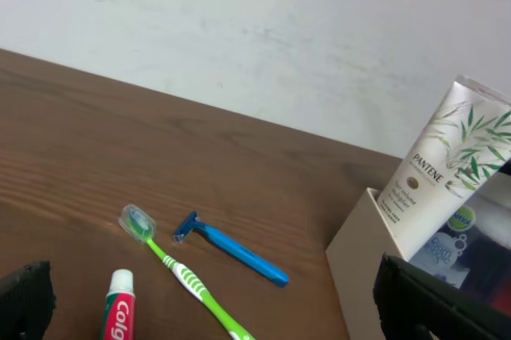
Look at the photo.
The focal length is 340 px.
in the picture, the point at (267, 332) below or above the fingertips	below
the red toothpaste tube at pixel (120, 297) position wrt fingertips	left 6 centimetres, down 12 centimetres, forward 10 centimetres
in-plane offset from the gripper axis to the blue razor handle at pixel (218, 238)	right 1 centimetre, down 14 centimetres
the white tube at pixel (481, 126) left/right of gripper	right
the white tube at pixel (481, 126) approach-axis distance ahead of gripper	15 centimetres
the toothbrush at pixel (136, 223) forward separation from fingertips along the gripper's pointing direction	18 centimetres
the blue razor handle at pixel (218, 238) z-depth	33 centimetres
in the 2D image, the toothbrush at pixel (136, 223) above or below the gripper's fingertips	above
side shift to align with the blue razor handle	right 1 centimetre
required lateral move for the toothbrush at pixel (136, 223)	left
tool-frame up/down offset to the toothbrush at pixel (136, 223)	down 12 centimetres
